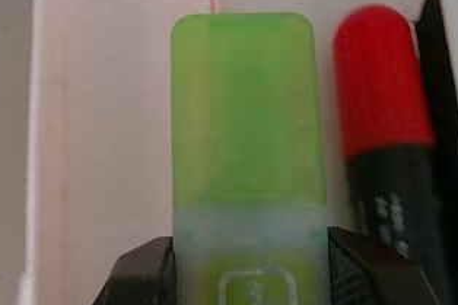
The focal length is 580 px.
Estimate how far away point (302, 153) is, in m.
0.09
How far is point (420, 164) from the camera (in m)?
0.11
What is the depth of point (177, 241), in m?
0.09
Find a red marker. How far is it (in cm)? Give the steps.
Pixel: (382, 105)
Edge pixels: (346, 165), (429, 155)
Size in the image = sqrt((429 - 346)^2 + (165 - 155)^2) = 84 px
Physical size: about 1.6 cm
Depth = focal length * physical size / size in the image = 580 * 1.6 / 84 = 11.0 cm
